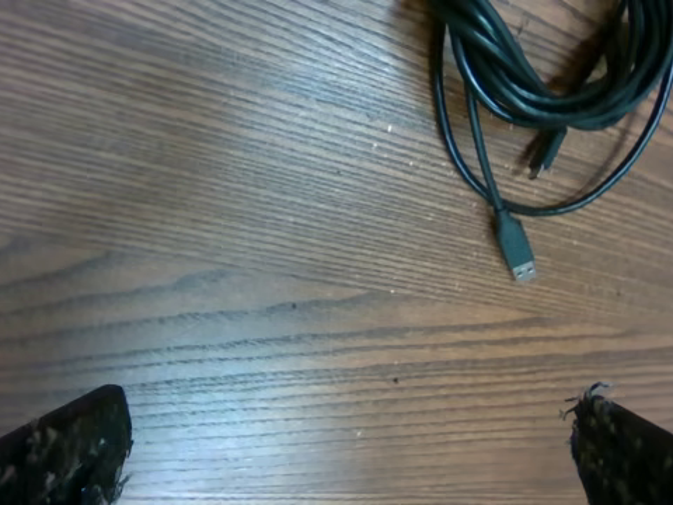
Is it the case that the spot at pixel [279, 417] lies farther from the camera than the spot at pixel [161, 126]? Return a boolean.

True

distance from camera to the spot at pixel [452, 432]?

26.6 cm.

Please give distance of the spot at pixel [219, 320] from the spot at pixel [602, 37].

23.6 cm.

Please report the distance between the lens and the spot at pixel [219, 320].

21.6 cm.

